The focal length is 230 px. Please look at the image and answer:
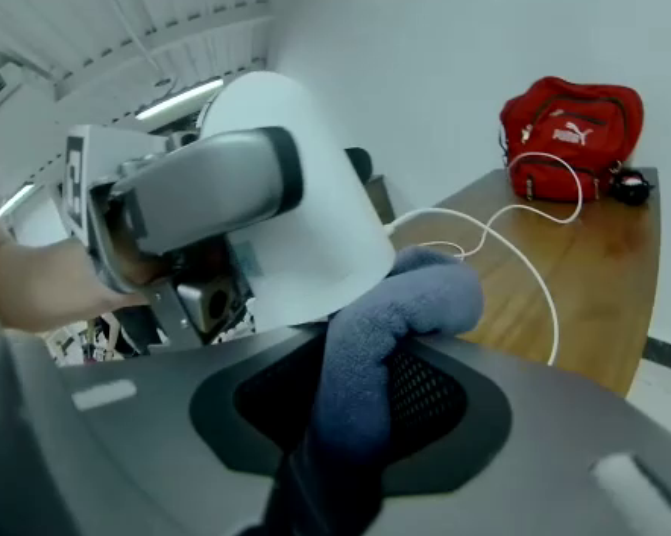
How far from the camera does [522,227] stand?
395mm

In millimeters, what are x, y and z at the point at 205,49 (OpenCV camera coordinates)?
(-1853, -2759, 1990)

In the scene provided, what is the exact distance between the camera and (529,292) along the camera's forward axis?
0.902 ft

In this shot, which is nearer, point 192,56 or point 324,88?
point 324,88

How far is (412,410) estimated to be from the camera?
8.4 cm

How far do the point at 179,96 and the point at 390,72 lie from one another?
3.112m

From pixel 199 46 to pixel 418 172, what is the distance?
3234 millimetres

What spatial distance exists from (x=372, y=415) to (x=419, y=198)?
4.783 feet

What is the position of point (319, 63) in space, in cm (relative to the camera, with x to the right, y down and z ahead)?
(-17.8, -171.8, 147.0)

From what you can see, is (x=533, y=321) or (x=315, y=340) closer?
(x=315, y=340)

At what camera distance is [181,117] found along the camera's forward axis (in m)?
3.082

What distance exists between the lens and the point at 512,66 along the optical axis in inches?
17.70

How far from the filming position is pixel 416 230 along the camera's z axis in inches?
23.68

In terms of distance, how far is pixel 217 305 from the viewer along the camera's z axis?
13.7 centimetres

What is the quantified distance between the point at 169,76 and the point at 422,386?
393.2cm

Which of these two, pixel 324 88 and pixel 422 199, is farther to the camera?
pixel 324 88

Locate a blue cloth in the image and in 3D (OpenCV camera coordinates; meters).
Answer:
(380, 356), at (0.016, 0.033, 0.085)

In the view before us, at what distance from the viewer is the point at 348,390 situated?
0.286ft
